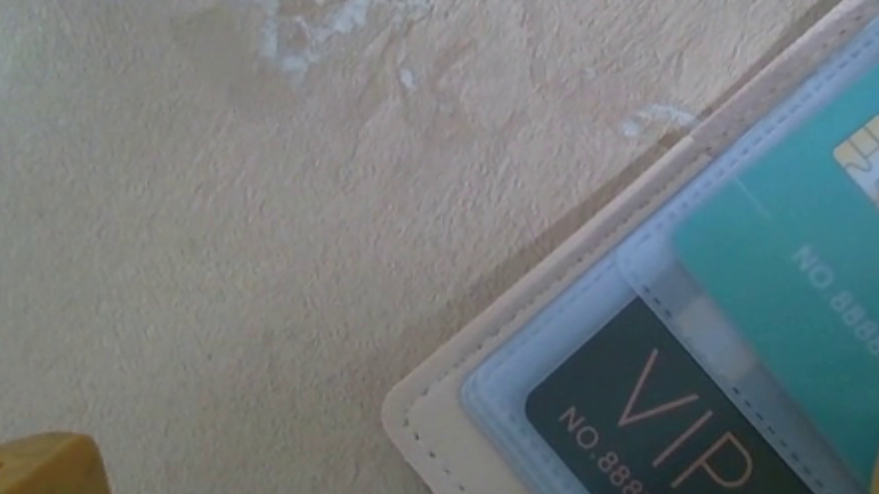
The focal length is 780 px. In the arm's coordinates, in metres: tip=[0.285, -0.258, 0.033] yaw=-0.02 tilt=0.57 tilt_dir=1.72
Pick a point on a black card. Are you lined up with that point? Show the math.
Black card: pixel (684, 469)
Going straight down, the gripper lands at: (495, 428)
Error right in the picture ≈ 0.026 m
Error up in the picture ≈ -0.003 m
Picture right, in the arm's axes = (cos(yaw), sin(yaw)) = (cos(-0.02), sin(-0.02)) = (1.000, -0.020)
Picture up, in the arm's axes = (-sin(yaw), cos(yaw)) = (0.020, 1.000)
Move = error right × picture right + error up × picture up = 0.026 × (1.000, -0.020) + (-0.003) × (0.020, 1.000) = (0.026, -0.004) m
New position = tip + move = (0.285, -0.258) + (0.026, -0.004) = (0.311, -0.262) m
Distance to move = √(0.026² + (-0.004)²) = 0.026 m
Lined up (within 0.02 m)? 0.026 ≥ 0.02, so no
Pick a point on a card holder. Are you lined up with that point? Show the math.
Card holder: pixel (445, 429)
Going straight down, the gripper lands at: (495, 428)
Error right in the picture ≈ -0.007 m
Error up in the picture ≈ 0.000 m
Picture right, in the arm's axes = (cos(yaw), sin(yaw)) = (cos(-0.02), sin(-0.02)) = (1.000, -0.020)
Picture up, in the arm's axes = (-sin(yaw), cos(yaw)) = (0.020, 1.000)
Move = error right × picture right + error up × picture up = -0.007 × (1.000, -0.020) + 0.000 × (0.020, 1.000) = (-0.007, 0.000) m
New position = tip + move = (0.285, -0.258) + (-0.007, 0.000) = (0.278, -0.258) m
Distance to move = √((-0.007)² + 0.000²) = 0.007 m
Lined up (within 0.02 m)? 0.007 < 0.02, so yes
